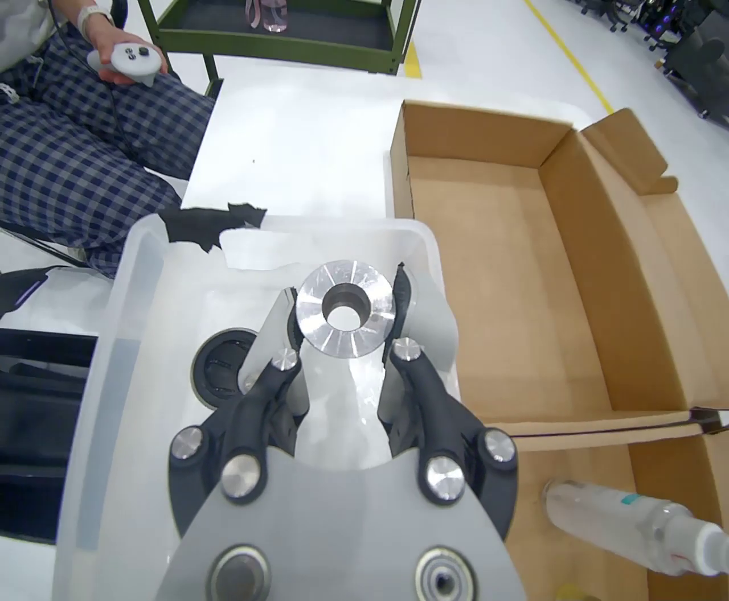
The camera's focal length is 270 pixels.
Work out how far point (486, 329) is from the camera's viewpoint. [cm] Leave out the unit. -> 26.3
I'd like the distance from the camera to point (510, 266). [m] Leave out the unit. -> 0.294
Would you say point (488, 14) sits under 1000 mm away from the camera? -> No
